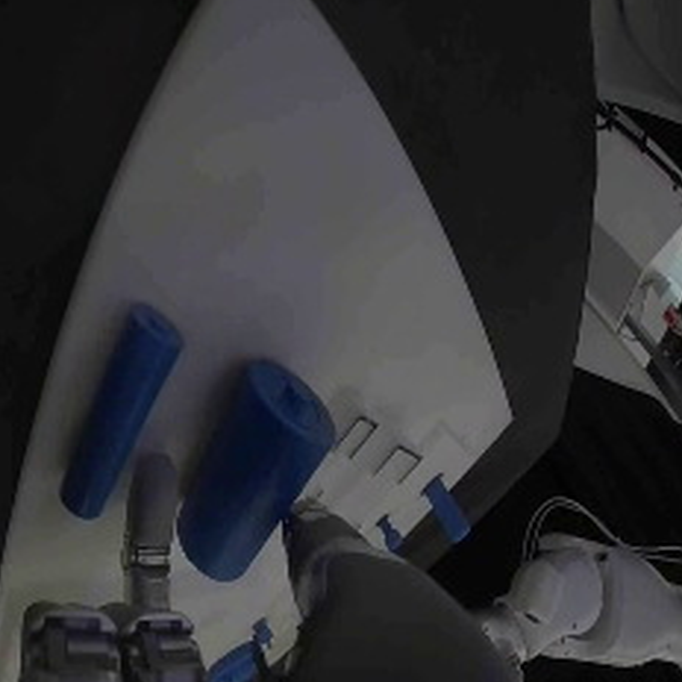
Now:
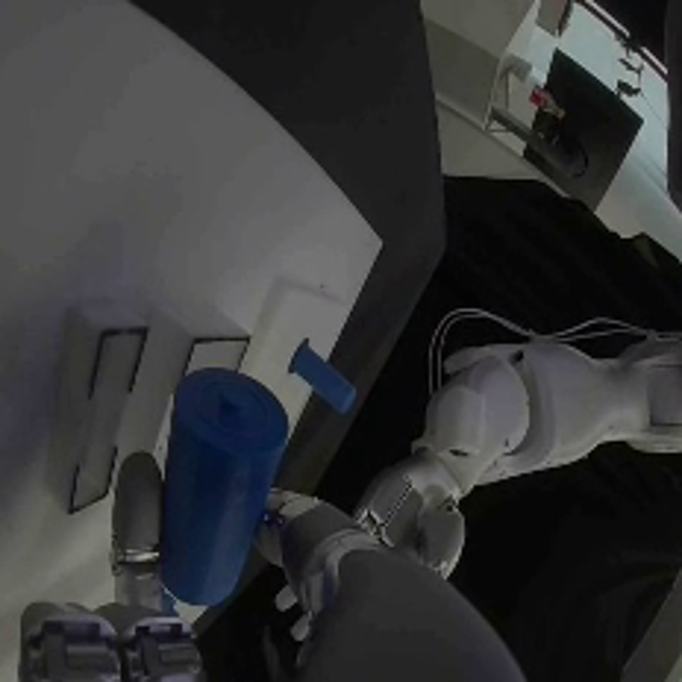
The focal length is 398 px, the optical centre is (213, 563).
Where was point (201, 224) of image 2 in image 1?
[416, 363]
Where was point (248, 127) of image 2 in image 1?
[462, 311]
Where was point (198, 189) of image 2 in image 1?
[423, 340]
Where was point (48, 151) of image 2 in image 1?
[370, 283]
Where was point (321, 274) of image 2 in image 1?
[466, 426]
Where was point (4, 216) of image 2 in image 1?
[337, 307]
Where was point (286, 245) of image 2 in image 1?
[453, 396]
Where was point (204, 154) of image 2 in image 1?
[434, 319]
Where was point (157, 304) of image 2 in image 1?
[374, 403]
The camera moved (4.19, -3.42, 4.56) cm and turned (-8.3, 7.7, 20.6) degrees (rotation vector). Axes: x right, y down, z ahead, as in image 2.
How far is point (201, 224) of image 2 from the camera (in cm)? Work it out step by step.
In image 1: (416, 363)
Lens distortion: too large to triangulate
Depth ≈ 11.6 cm
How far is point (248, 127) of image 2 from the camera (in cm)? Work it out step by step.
In image 1: (462, 311)
Lens distortion: too large to triangulate
Depth ≈ 10.3 cm
